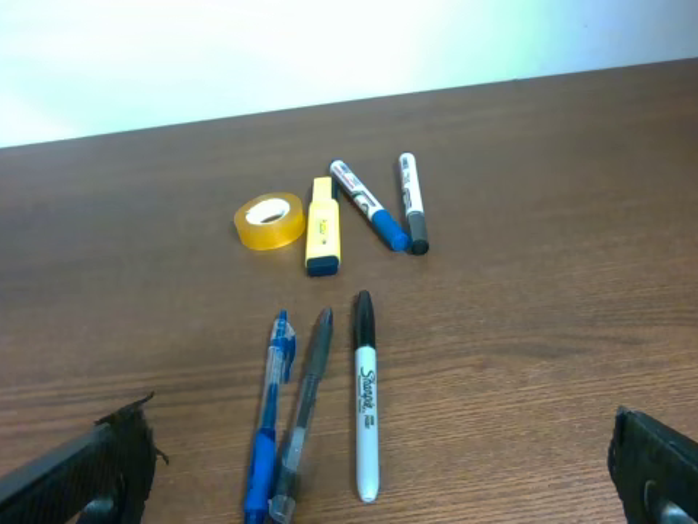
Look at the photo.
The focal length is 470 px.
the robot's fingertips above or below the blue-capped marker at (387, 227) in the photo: below
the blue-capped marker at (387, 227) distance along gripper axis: 10.8 in
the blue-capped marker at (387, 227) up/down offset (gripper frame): down: 2.3 in
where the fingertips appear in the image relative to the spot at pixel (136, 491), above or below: above
